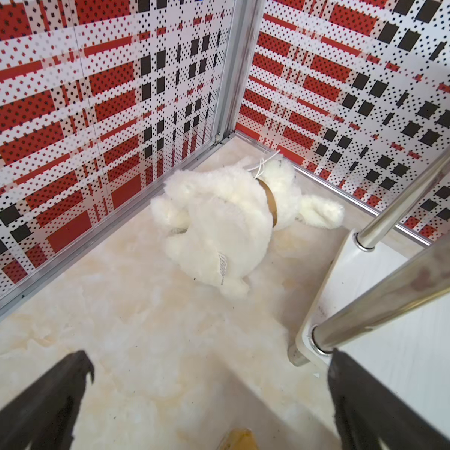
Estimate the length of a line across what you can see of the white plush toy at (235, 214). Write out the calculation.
True size ≈ 21.1 cm
Endpoints: (174, 261), (295, 170)
Size in the image = sqrt((295 - 174)^2 + (261 - 170)^2) = 151 px
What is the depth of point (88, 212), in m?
0.406
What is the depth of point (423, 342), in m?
0.280
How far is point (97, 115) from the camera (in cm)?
32.6
